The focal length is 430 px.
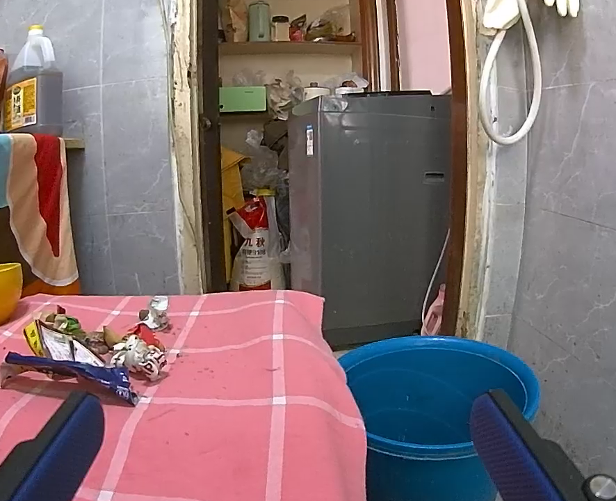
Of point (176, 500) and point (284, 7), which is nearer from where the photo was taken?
point (176, 500)

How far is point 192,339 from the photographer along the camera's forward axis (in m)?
0.427

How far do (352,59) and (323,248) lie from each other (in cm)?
131.9

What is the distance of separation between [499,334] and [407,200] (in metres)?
0.516

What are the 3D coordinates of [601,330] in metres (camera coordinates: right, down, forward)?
(0.595, 0.151, 0.702)

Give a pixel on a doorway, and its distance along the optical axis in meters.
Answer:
(325,111), 1.230 meters

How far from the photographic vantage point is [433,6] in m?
1.423

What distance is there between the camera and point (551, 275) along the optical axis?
880mm

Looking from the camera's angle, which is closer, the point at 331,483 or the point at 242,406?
the point at 331,483

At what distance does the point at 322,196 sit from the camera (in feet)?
4.230

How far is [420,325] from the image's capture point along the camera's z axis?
57.27 inches

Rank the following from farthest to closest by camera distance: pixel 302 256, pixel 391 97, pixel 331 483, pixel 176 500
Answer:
pixel 302 256, pixel 391 97, pixel 331 483, pixel 176 500

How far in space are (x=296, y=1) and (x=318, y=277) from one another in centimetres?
157.1

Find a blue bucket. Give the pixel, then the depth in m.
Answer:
(429,452), 0.352 m

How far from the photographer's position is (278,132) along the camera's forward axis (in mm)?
1762

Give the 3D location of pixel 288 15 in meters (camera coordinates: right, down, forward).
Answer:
(-0.084, -1.252, 2.029)

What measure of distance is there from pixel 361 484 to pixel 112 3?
98.8 centimetres

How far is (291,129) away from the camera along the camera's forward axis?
1.612 m

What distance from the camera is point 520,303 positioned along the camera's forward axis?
1009 mm
